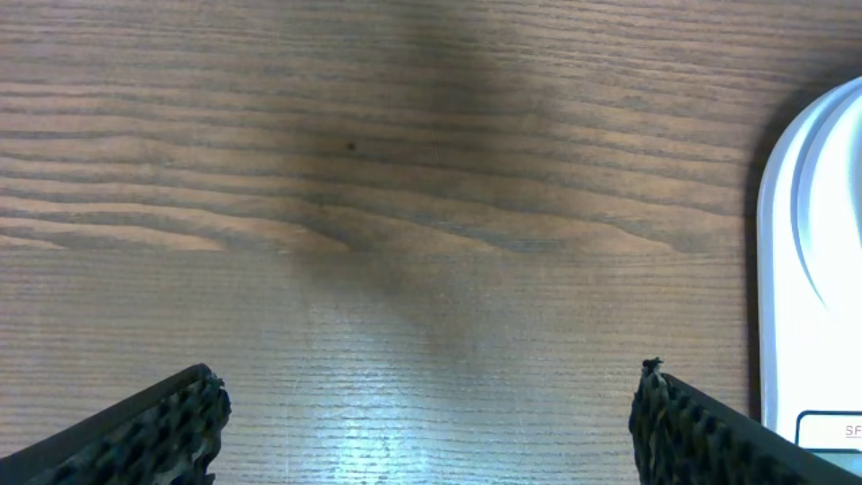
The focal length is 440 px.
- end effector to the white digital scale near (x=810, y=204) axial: 11 cm.
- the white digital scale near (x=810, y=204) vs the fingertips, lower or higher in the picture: Higher.
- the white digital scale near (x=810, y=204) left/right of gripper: Right.
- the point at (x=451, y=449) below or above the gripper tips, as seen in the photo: Below.
